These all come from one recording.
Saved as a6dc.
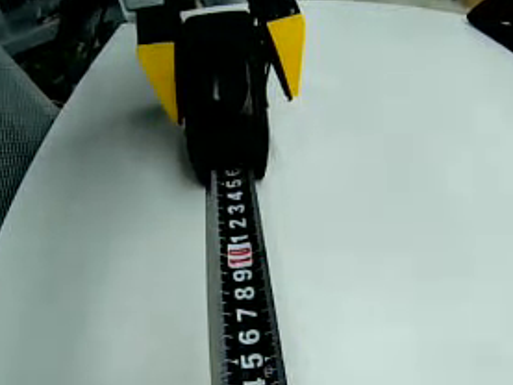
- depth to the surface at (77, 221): 0.20 m.
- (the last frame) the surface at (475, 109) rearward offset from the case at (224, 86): 0.07 m.
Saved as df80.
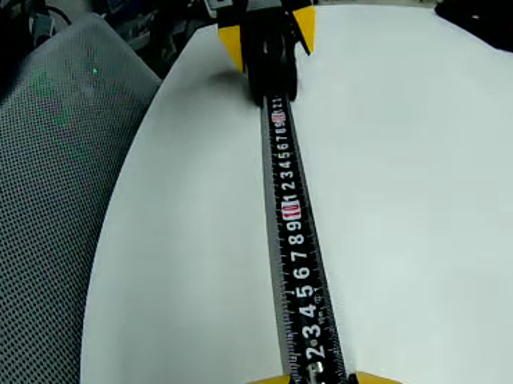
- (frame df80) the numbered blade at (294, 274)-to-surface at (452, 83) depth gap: 0.09 m.
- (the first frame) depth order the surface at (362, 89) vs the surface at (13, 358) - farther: The surface at (362, 89).
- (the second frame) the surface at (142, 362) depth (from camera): 0.13 m.
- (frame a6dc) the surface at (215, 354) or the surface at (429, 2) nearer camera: The surface at (215, 354).
